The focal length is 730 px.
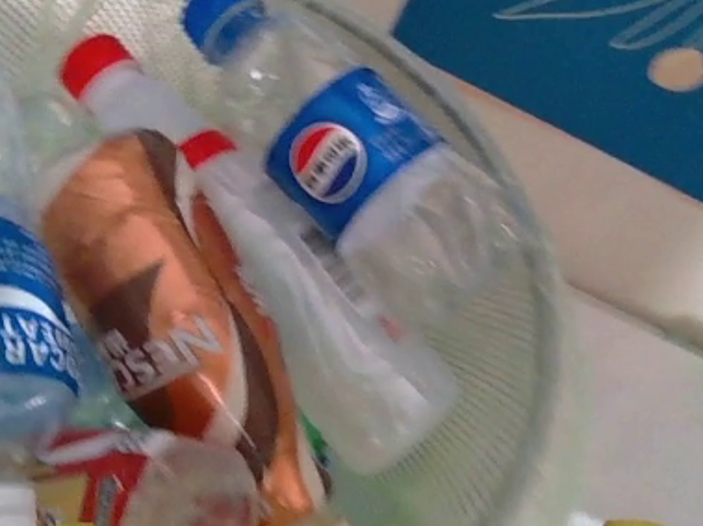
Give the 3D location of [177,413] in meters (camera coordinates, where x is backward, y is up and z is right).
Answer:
(-0.217, -0.046, -0.052)

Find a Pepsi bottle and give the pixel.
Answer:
[338,173]

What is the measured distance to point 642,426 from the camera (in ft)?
2.011

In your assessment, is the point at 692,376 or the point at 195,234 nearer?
the point at 195,234

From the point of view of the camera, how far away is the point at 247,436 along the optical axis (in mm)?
223

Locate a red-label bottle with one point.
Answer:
[160, 525]

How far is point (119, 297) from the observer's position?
0.215 m

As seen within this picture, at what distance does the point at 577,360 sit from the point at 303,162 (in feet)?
0.383

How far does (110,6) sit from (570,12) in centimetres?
32.4

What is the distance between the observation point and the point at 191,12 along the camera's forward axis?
0.934 ft

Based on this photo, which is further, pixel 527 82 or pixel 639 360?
pixel 639 360

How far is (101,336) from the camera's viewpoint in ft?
0.716

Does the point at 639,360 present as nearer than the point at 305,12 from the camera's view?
No

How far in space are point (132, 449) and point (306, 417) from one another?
0.087m

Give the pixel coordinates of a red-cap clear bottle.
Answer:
(318, 328)

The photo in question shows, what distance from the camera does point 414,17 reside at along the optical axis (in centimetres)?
53.0

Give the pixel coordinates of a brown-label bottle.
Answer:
(143, 300)

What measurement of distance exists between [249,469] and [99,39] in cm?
18.2

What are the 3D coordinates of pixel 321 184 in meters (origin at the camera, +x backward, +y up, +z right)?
(-0.253, 0.027, -0.010)

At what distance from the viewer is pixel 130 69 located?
0.957ft

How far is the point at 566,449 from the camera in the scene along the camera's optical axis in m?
0.233
